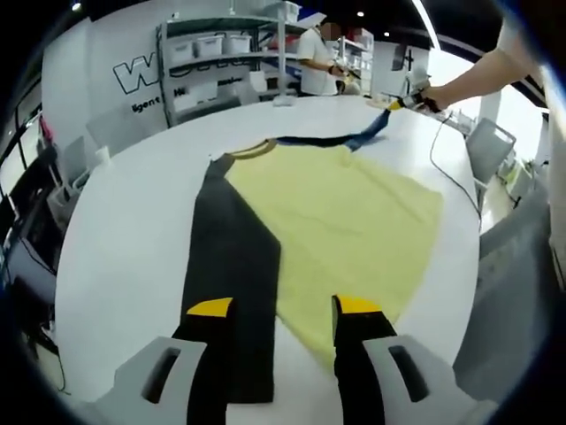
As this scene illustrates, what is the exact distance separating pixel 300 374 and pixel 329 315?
0.210 ft

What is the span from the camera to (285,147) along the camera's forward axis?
430mm

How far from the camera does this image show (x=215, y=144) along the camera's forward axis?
0.489 m

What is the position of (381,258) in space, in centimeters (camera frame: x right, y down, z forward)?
(11.6, 5.5, 20.3)

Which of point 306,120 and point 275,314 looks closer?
point 275,314

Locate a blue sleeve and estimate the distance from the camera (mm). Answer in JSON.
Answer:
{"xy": [371, 133], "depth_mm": 489}

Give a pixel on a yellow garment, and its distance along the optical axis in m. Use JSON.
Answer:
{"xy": [345, 221], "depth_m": 0.250}

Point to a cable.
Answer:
(444, 173)

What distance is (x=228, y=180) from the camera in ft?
1.082

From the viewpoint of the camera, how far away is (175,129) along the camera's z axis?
2.331ft

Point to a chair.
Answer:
(491, 146)

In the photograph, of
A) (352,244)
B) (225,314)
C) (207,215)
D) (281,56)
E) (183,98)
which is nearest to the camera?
(225,314)

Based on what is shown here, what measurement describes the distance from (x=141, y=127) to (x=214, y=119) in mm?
671

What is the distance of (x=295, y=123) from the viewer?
0.623 m

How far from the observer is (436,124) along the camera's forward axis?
3.220 ft

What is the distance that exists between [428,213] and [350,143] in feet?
0.885

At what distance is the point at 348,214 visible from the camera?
0.858 feet

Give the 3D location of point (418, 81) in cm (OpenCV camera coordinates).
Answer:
(38.6, -38.0, 34.2)

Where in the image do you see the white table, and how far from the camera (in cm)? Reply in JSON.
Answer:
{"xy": [133, 221], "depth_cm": 25.6}

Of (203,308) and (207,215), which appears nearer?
(203,308)

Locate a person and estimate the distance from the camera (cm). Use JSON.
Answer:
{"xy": [314, 57], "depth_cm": 110.4}

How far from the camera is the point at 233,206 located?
10.22 inches

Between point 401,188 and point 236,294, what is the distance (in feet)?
1.097
